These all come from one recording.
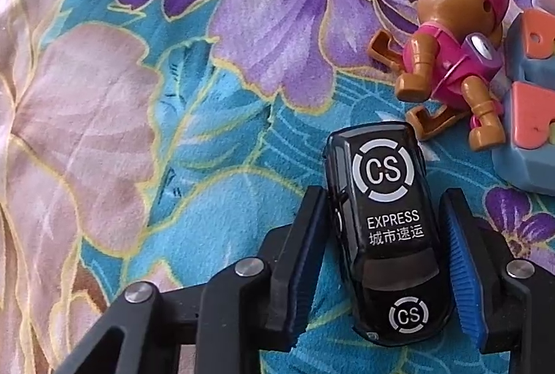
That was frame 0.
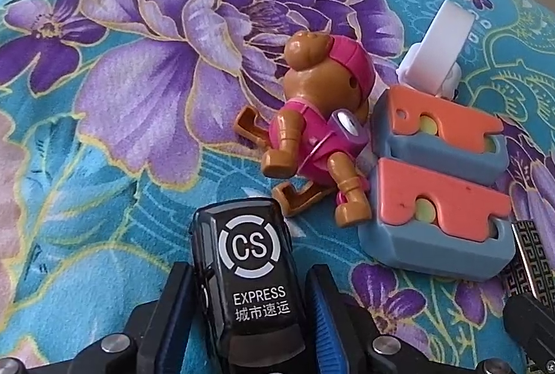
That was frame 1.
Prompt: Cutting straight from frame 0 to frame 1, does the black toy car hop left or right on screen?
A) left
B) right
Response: A)

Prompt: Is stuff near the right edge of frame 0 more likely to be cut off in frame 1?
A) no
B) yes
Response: A)

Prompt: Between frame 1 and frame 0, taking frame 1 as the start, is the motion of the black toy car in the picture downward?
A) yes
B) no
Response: B)

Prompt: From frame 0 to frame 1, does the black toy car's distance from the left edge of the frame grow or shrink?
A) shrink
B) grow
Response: A)

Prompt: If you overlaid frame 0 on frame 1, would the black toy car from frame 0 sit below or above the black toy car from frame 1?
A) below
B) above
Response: B)

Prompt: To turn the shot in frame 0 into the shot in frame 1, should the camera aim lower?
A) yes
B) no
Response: B)

